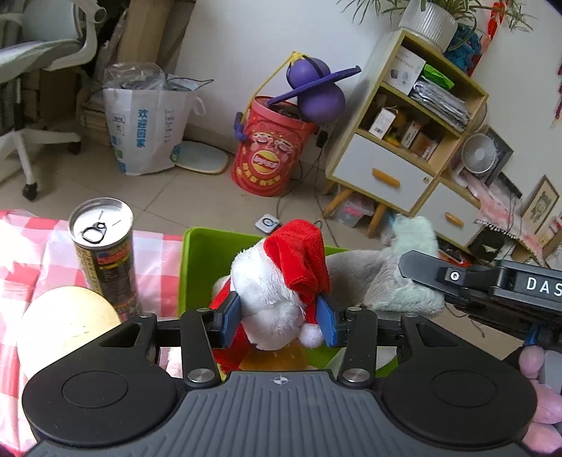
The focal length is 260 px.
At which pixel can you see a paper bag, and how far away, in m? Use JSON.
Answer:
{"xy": [148, 127], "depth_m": 0.779}

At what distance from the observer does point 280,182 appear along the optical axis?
1.051 m

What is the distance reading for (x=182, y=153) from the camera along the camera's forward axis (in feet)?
3.464

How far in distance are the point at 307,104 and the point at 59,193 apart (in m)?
0.934

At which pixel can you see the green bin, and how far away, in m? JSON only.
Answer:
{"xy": [197, 260], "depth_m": 0.297}

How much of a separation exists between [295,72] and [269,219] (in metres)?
0.541

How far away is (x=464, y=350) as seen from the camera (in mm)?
61

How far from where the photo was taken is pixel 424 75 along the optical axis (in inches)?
25.95

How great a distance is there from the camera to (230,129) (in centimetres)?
113.0

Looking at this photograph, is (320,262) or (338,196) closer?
(320,262)

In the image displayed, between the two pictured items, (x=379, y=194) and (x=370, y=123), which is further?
(x=379, y=194)

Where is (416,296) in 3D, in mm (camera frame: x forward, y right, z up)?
(129, 75, -32)

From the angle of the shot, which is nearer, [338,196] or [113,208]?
[113,208]

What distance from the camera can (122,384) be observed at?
5.0 centimetres

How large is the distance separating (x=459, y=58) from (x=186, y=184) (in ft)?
3.979

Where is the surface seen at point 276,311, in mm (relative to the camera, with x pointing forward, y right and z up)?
(136, -2, -39)

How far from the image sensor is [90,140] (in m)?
0.897

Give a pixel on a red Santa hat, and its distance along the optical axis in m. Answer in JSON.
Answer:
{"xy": [281, 281], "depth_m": 0.136}

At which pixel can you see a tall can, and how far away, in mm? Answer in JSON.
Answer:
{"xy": [104, 253], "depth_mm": 156}

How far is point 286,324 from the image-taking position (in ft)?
0.453

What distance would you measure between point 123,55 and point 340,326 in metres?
1.143
